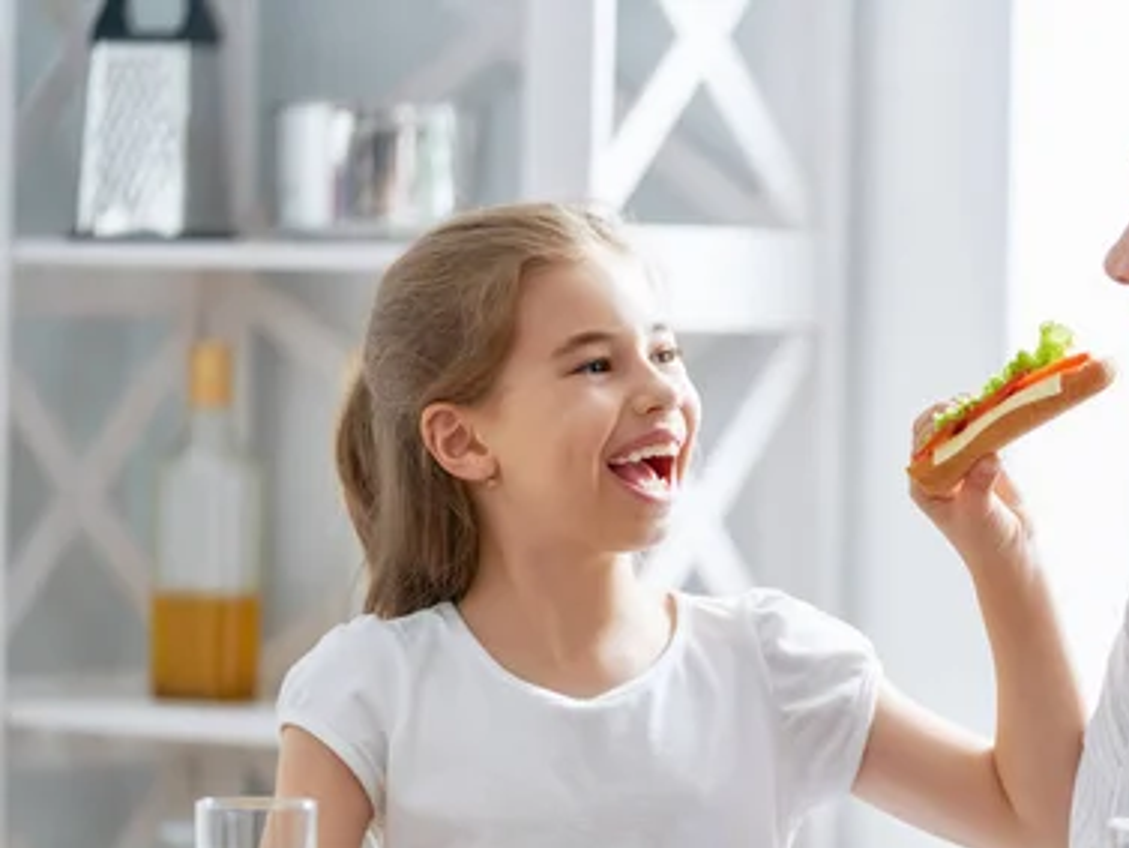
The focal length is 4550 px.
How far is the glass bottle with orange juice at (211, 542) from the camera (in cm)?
367.6
